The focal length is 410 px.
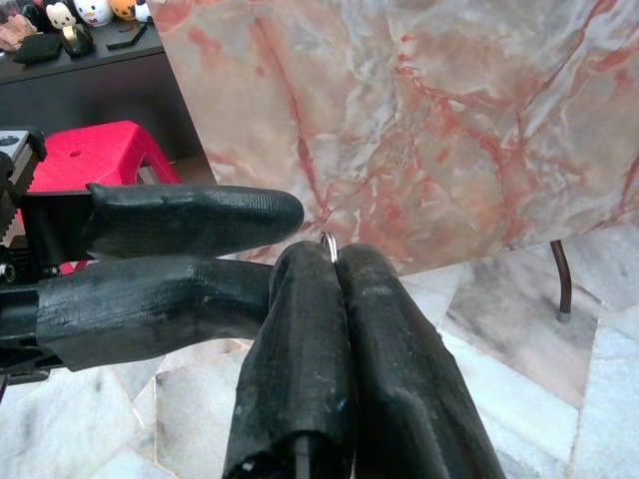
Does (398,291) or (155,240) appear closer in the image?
(398,291)

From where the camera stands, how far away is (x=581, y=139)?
65.9cm

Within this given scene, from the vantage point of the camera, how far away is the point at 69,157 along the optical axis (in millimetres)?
943

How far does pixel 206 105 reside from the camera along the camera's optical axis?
54.0 centimetres

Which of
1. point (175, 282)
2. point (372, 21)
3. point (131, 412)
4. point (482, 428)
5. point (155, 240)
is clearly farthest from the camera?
point (131, 412)

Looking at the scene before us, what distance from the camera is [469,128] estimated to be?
0.614 metres

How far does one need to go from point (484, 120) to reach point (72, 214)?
60.3cm

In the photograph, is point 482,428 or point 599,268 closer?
point 482,428

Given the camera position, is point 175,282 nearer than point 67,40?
Yes

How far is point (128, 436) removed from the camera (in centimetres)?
90.4

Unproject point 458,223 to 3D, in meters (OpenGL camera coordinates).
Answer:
(0.260, 0.019, -0.735)

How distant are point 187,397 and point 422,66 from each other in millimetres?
854

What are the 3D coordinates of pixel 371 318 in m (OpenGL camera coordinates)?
(0.009, -0.014, -0.064)

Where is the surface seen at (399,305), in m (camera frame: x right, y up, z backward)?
(0.014, -0.012, -0.067)

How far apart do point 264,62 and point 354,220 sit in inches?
11.67

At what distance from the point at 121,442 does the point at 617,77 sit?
1.158 meters

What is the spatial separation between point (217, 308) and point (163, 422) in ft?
3.180

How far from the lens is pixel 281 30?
49.3 centimetres

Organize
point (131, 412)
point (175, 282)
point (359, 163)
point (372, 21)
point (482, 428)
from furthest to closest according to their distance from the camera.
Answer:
point (131, 412) → point (359, 163) → point (372, 21) → point (175, 282) → point (482, 428)

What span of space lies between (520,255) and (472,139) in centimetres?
54.2

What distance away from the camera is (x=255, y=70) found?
51.9 centimetres

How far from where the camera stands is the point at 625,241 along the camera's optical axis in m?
1.024

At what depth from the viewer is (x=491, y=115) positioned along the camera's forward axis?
60.6 centimetres
